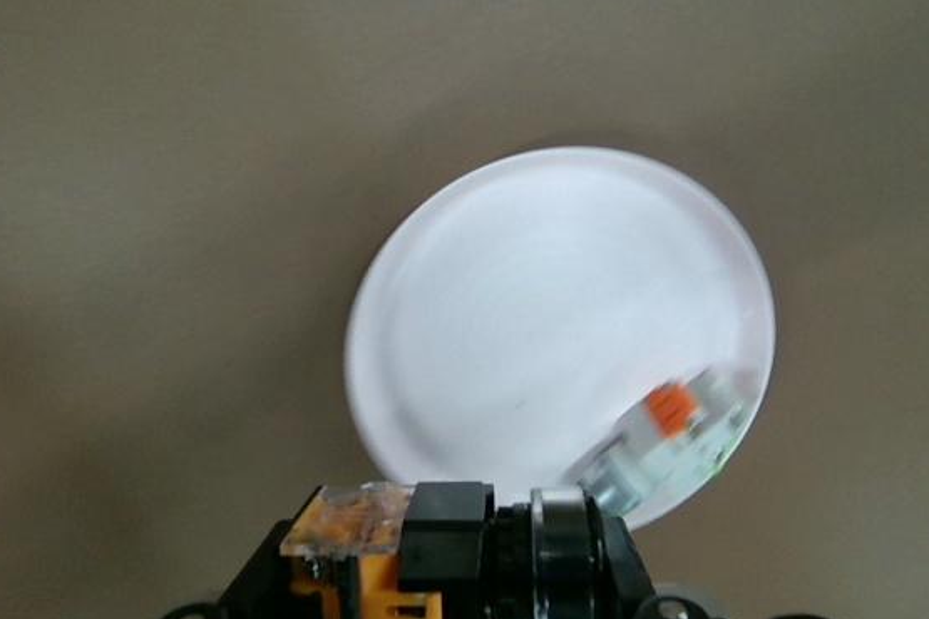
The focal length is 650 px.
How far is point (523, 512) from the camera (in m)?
0.14
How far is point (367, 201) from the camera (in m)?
0.27
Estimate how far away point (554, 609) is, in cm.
12.7
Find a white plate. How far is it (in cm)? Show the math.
Location: (564, 280)
Edges: (349, 392), (749, 239)
Size in the image = √((749 − 349)² + (392 − 239)²) = 428 px
Real size ≈ 18.2 cm
Distance = focal length × real size ÷ size in the image = 650 × 18.2 ÷ 428 = 27.6 cm
